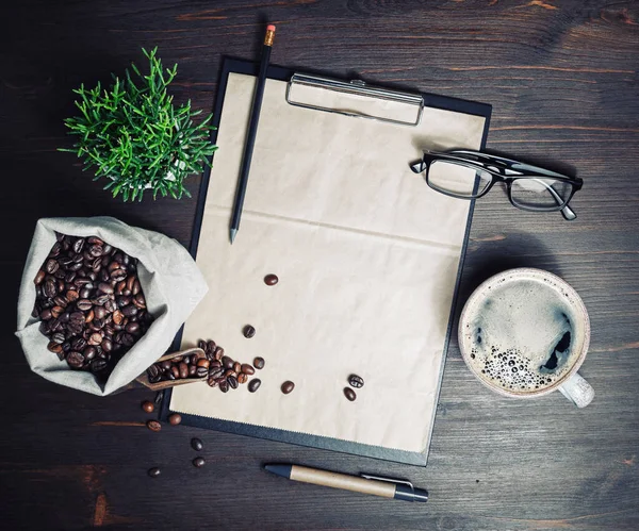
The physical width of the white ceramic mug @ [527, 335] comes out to 11 cm.
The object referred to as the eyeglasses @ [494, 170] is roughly 14 cm long.
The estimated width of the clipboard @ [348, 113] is 23 cm.
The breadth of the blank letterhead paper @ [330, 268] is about 22 cm.
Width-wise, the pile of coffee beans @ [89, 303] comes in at 8 cm.
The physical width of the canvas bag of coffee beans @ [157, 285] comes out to 14 cm.
